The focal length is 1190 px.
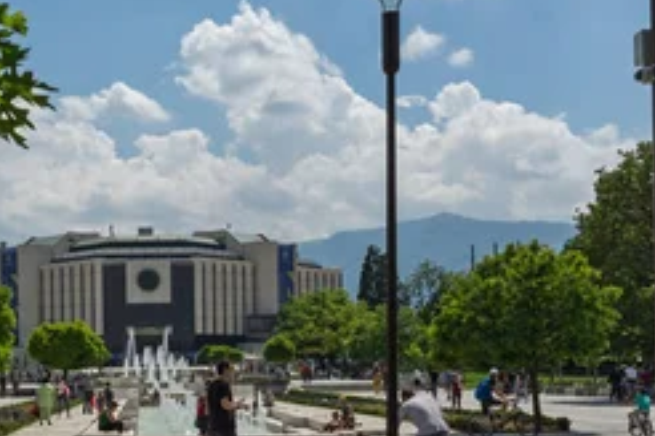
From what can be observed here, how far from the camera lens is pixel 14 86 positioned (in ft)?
12.6

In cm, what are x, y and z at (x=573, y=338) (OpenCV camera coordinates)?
(614, 304, 3155)

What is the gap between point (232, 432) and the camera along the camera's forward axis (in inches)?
670

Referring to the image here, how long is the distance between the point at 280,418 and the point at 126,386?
36265mm

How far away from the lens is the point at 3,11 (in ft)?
12.7

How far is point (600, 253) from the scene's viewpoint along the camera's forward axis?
5760 centimetres

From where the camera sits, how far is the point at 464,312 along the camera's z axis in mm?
32102

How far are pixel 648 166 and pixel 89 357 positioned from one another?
3565cm

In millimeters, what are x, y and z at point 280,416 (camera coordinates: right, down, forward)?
(-1623, 6673, 40602)

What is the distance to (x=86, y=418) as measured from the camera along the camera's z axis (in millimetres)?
42503

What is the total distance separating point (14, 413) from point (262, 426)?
891 cm

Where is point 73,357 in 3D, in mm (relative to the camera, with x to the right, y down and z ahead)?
(-15362, 8500, 71025)

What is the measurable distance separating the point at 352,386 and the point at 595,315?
44098 mm

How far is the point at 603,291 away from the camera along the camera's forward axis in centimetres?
3290

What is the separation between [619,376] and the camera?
52.3 m

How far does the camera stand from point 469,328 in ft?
104

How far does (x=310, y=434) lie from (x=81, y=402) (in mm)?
29416
